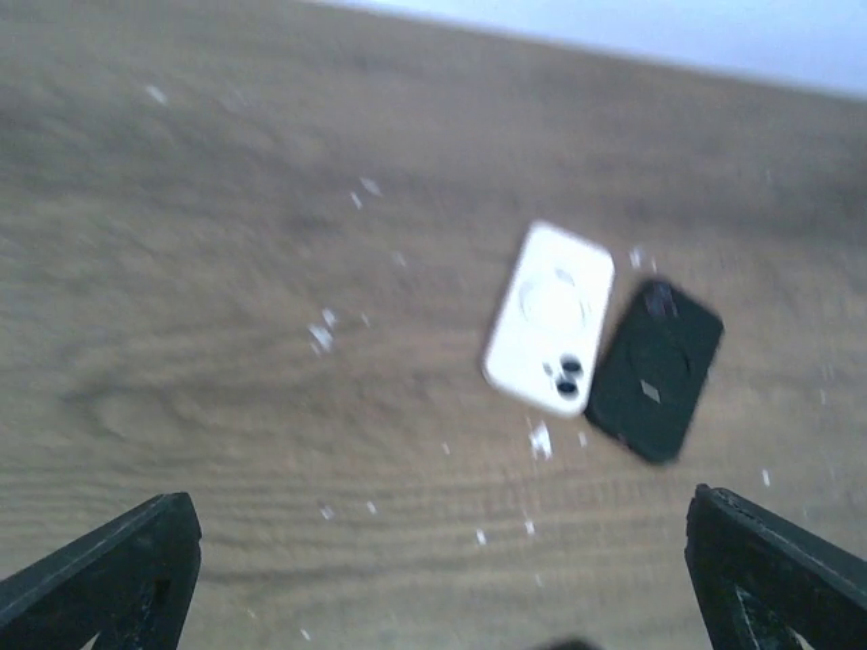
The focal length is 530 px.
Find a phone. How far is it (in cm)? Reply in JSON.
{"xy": [652, 375], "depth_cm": 39.1}
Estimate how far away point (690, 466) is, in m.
0.38
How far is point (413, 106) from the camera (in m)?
0.48
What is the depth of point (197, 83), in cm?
43.5
